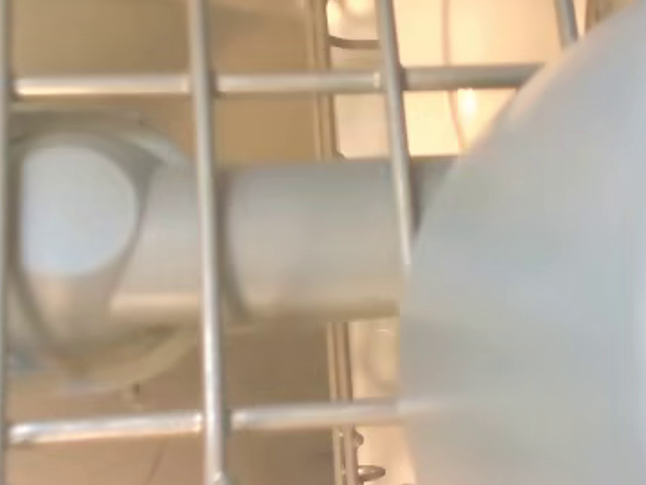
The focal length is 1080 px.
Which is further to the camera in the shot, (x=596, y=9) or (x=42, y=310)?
(x=596, y=9)

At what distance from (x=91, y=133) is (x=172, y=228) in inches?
0.94

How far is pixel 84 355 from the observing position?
0.181m

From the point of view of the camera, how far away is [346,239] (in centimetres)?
17.9

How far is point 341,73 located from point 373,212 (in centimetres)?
2.4

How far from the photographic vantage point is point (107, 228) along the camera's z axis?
0.176m

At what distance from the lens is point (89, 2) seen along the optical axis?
48.3cm

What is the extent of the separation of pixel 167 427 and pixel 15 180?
1.88 inches

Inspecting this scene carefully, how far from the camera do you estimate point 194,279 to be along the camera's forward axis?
6.99 inches

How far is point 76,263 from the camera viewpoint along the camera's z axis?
174 mm

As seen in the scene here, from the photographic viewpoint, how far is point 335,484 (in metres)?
0.483

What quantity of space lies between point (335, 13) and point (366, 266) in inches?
13.51

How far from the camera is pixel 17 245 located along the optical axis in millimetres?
174

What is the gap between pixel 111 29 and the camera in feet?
1.592

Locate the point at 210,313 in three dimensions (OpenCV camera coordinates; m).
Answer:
(-0.017, 0.011, 0.166)

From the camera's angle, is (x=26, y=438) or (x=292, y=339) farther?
(x=292, y=339)

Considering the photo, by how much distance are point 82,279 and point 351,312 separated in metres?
0.044

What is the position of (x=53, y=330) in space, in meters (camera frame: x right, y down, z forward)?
(-0.043, 0.014, 0.176)

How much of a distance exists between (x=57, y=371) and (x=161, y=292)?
0.076 feet

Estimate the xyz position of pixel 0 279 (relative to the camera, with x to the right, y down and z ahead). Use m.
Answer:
(-0.048, 0.006, 0.166)
